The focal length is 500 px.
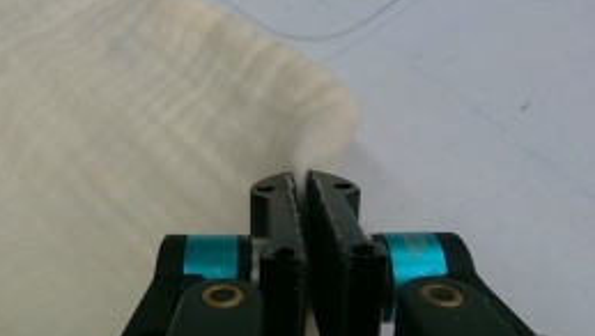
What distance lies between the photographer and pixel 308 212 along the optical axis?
0.114m

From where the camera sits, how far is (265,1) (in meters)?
0.189

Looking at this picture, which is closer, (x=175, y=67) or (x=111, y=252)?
(x=111, y=252)

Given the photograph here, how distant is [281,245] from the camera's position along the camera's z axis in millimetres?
83

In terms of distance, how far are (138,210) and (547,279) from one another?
113 mm

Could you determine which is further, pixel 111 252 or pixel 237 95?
pixel 237 95

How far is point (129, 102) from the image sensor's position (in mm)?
163

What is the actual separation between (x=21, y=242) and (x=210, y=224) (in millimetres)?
55

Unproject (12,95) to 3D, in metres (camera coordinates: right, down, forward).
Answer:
(-0.096, -0.025, 0.161)

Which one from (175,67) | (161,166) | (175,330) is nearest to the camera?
(175,330)

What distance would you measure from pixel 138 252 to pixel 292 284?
0.069 metres

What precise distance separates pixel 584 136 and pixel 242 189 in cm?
10.7

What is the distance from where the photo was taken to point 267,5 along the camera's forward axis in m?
0.188

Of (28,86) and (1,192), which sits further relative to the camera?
(28,86)

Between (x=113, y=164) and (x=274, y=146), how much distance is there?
0.161 ft

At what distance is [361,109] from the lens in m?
0.166

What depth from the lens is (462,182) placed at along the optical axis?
0.153 m

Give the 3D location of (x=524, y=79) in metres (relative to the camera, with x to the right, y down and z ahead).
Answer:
(0.074, -0.029, 0.174)

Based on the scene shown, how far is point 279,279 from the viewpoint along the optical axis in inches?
3.11

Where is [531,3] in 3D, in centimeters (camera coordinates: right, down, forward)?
(8.4, -5.9, 19.2)

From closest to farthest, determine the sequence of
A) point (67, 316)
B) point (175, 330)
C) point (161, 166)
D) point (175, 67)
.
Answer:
point (175, 330)
point (67, 316)
point (161, 166)
point (175, 67)

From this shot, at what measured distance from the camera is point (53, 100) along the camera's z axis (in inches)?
6.33

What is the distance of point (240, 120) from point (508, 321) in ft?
0.338
